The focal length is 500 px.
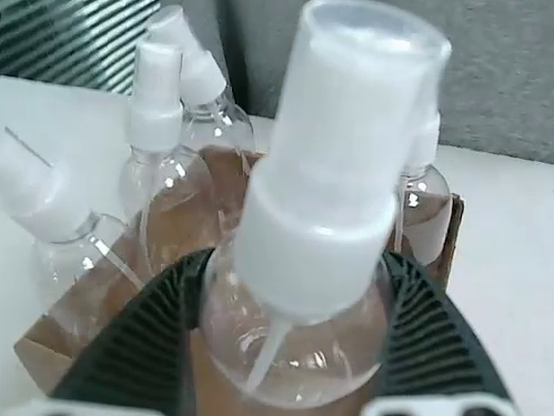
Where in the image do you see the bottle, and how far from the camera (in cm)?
(296, 338), 11.2 cm

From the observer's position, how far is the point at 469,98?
33.9cm

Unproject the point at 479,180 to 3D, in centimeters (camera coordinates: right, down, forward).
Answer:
(14.0, -1.9, 34.3)

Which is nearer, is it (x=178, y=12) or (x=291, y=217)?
(x=291, y=217)

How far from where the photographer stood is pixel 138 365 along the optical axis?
92mm

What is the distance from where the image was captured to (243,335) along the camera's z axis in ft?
0.370

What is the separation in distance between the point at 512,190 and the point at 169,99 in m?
0.243

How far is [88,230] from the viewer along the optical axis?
18.2 centimetres

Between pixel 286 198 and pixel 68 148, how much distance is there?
0.379 m

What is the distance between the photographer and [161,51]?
0.196 metres

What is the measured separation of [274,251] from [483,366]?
43 millimetres

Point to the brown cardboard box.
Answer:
(452, 239)

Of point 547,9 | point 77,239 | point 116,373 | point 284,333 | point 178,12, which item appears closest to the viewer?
point 116,373

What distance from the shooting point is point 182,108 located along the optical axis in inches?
8.36

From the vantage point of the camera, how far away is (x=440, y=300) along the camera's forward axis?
105 mm

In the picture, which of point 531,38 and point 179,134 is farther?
point 531,38

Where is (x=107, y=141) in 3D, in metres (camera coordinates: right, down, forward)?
(-0.143, -0.056, 0.428)

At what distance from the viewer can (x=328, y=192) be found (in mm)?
90

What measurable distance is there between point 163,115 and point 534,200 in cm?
24.9
